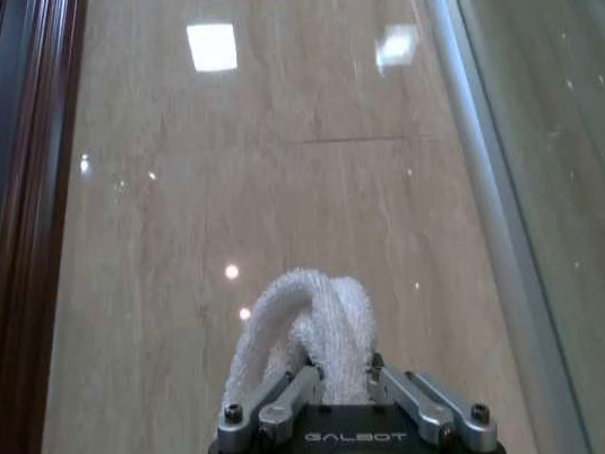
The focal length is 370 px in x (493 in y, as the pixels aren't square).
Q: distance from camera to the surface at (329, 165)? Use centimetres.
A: Approximately 46.1 centimetres.
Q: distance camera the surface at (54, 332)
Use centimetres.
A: Approximately 39.1 centimetres.
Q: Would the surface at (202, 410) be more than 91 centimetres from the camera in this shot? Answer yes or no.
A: No.
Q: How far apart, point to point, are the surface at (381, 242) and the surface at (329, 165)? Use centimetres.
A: Approximately 9.9 centimetres.
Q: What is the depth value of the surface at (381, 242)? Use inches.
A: Approximately 16.8 inches.
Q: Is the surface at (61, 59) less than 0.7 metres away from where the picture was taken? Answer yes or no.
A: Yes.
